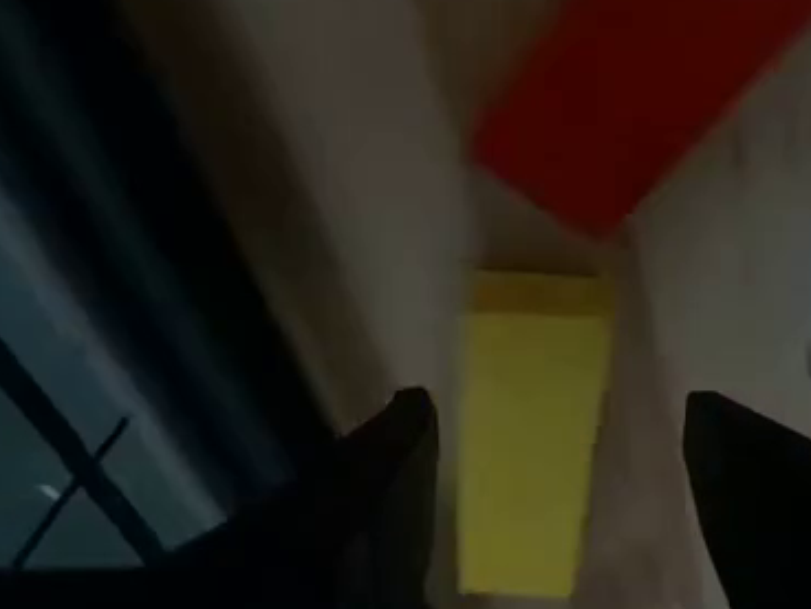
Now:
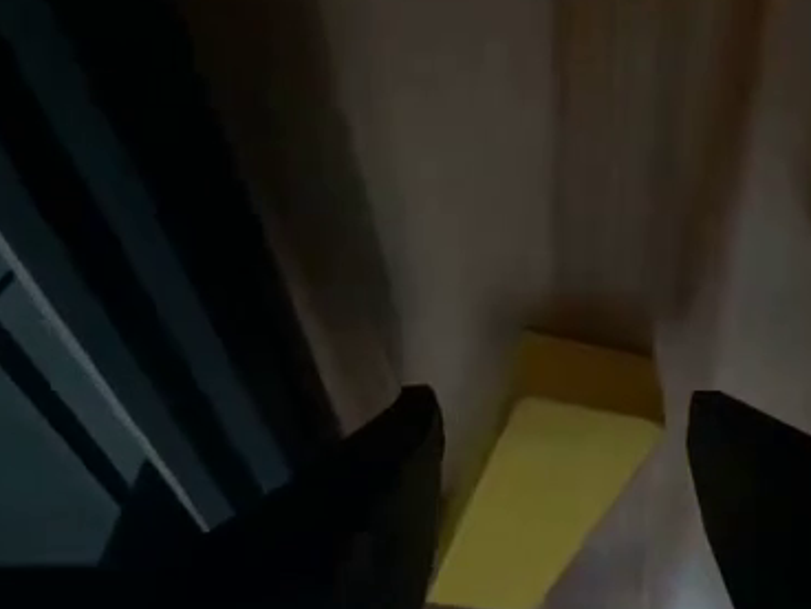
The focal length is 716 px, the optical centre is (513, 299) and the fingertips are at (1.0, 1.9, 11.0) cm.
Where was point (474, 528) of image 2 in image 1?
[476, 480]
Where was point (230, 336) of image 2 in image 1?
[210, 309]
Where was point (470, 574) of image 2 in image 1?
[494, 550]
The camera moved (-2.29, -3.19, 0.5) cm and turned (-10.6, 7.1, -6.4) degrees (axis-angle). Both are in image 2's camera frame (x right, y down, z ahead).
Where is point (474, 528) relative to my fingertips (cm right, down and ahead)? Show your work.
In image 1: (476, 480)
Lens distortion: small
With the camera's turn undone = (476, 480) rotated by (10.6, -7.1, 6.4) degrees = (376, 336)
Disparity in y = 336 - 528 = -192 px
Pixels from centre = 336 - 299 = 37 px
Depth = (focal length × move down - pixels from centre × move ahead) / disparity = (716 × (-3.19) - 37 × 0.5) / (-192) = (-2284.04 - 18.5) / (-192) = -2302.54 / (-192) = 12.0 cm
Right of the camera = (x - centre x) × depth / focal length = (474 - 513) × 12.0 / 716 = -0.7 cm
Down from the camera = (y - centre y) × depth / focal length = (528 - 299) × 12.0 / 716 = 3.8 cm
From the fingertips = (right, down, depth) - fingertips = (-0.7, 3.8, 12.0) - (1.0, 1.9, 11.0) = (-1.7, 1.9, 1.0) cm
Between the fingers? no
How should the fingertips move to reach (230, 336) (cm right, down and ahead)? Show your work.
In image 1: (210, 309)
Lens distortion: small
With the camera's turn undone = (210, 309) rotated by (10.6, -7.1, 6.4) degrees = (100, 129)
Disparity in y = 129 - 336 = -207 px
Pixels from centre = 129 - 299 = -170 px
Depth = (focal length × move down - pixels from centre × move ahead) / disparity = (716 × (-3.19) - (-170) × 0.5) / (-207) = (-2284.04 - (-85)) / (-207) = -2199.04 / (-207) = 10.6 cm
Right of the camera = (x - centre x) × depth / focal length = (230 - 513) × 10.6 / 716 = -4.2 cm
Down from the camera = (y - centre y) × depth / focal length = (336 - 299) × 10.6 / 716 = 0.5 cm
From the fingertips = (right, down, depth) - fingertips = (-4.2, 0.5, 10.6) - (1.0, 1.9, 11.0) = (-5.2, -1.4, -0.4) cm
Between the fingers? no
